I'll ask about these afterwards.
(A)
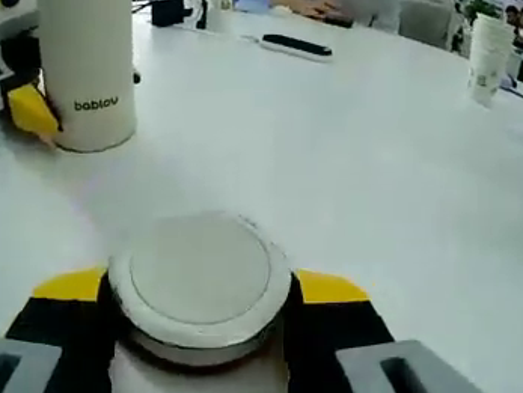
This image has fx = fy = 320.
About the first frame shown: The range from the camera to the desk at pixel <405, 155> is 9.5 in.
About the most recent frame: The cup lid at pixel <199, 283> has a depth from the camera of 3.7 in.
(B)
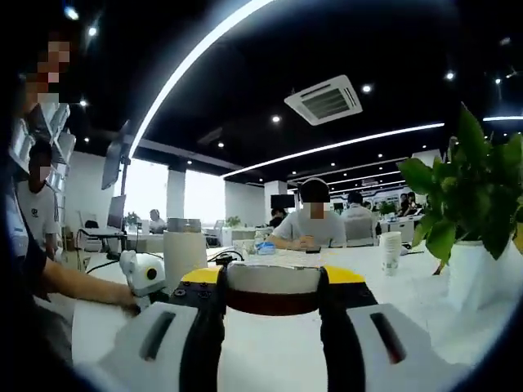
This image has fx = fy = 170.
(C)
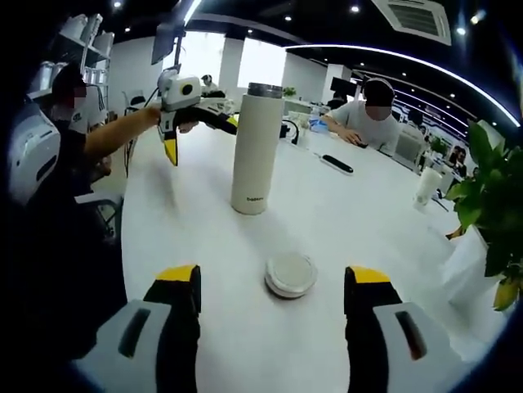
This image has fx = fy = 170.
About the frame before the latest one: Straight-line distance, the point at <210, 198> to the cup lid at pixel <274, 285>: 216.8 in.
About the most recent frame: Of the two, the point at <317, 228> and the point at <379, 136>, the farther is the point at <379, 136>.
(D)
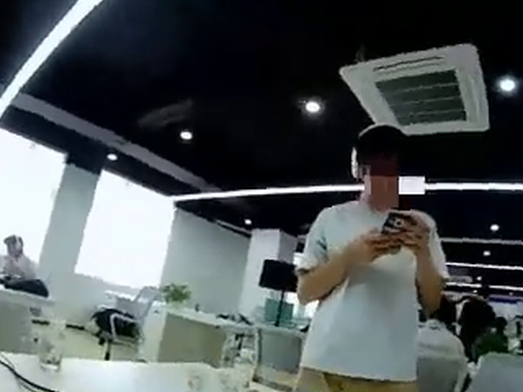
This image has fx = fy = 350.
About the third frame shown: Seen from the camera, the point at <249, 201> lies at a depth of 11.2 in.
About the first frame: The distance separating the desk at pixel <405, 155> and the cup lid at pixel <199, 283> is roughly 8.2 in.
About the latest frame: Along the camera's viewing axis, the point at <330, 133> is 141.1 in out.
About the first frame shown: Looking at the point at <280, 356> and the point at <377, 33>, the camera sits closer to the point at <280, 356>.
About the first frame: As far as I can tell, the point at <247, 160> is 8.3 in from the camera.
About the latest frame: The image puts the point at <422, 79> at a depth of 83.5 in.
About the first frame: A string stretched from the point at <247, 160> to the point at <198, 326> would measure 5.5 in.
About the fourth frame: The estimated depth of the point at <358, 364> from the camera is 40.0 in.
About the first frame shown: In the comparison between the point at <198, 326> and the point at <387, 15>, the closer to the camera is the point at <198, 326>.
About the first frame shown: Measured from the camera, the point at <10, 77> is 6.7 in away.
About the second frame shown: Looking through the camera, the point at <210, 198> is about 206.9 in away.
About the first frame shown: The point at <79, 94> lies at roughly 6.5 in from the camera.
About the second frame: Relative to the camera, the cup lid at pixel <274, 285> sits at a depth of 3.3 in.
